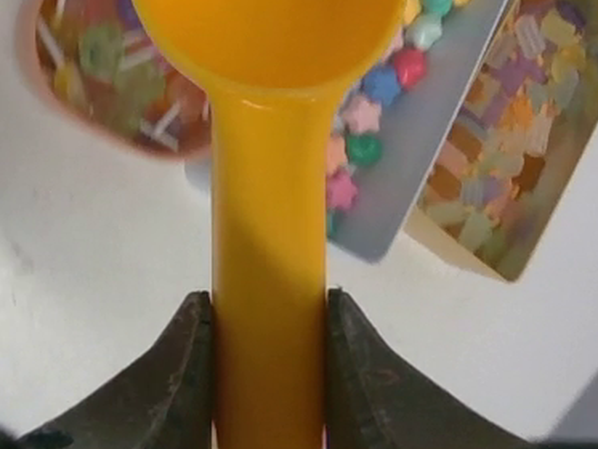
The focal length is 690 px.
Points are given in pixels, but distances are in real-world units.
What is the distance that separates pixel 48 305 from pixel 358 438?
0.28m

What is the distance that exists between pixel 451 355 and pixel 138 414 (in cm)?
43.2

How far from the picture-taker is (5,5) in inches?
11.67

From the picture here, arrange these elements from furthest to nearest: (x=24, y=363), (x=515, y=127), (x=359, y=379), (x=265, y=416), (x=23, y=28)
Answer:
(x=515, y=127)
(x=24, y=363)
(x=23, y=28)
(x=265, y=416)
(x=359, y=379)

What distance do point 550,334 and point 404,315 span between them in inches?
6.22

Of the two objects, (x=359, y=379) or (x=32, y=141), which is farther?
(x=32, y=141)

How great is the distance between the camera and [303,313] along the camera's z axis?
0.400ft

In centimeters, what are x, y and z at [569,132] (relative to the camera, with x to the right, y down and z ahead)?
(17.8, -6.1, 46.0)

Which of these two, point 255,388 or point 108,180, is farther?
point 108,180

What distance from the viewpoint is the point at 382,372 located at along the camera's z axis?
0.10 metres

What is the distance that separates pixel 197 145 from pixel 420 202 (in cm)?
16.3

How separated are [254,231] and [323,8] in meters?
0.04

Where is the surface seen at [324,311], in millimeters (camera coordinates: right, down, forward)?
(5, 16, 126)

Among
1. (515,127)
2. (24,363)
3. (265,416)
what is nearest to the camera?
(265,416)

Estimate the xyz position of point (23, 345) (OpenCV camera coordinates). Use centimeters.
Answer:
(-13.2, 5.8, 32.6)

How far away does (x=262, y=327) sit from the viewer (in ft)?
0.39

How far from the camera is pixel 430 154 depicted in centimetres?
36.6

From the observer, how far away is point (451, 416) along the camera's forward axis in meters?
0.08

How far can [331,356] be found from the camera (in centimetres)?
11.4

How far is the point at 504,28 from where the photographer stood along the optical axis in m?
0.43

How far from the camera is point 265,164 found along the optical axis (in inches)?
4.76
